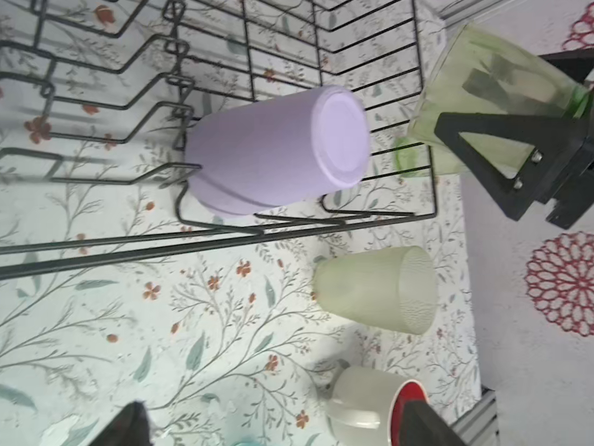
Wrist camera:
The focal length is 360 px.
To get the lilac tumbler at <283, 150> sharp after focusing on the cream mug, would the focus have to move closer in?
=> Yes
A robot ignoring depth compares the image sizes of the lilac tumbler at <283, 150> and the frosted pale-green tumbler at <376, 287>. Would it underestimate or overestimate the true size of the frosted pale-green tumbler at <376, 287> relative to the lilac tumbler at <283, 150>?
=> Underestimate
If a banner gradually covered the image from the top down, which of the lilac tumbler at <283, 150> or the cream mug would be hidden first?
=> The lilac tumbler
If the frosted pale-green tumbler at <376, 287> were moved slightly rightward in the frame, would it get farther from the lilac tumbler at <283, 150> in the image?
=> Yes
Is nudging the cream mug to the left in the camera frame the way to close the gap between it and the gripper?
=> Yes
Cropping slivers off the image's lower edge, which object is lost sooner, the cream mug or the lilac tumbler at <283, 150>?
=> The cream mug
